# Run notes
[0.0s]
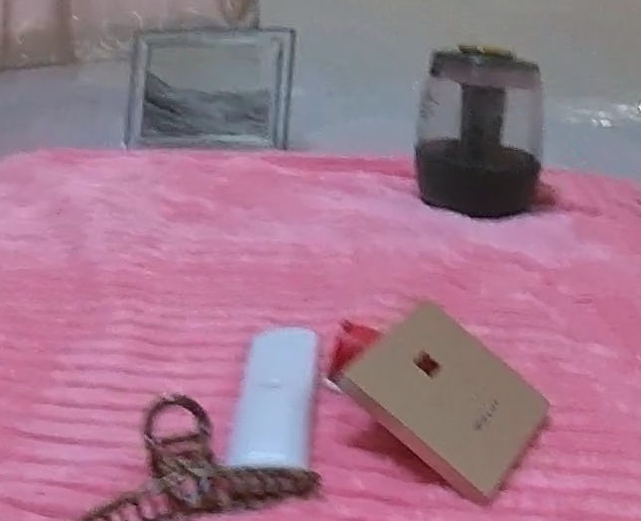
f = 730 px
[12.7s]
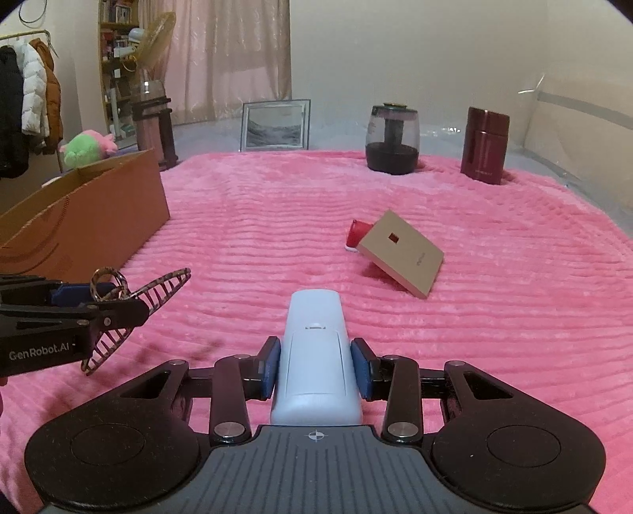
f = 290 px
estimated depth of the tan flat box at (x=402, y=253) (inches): 12
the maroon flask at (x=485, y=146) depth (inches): 22
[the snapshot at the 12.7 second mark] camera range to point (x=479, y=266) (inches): 13
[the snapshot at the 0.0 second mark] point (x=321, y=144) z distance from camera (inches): 37
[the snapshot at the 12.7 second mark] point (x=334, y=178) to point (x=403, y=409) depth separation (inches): 20
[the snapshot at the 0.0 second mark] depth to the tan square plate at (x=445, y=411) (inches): 13
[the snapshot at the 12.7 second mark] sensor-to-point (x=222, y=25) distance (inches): 61
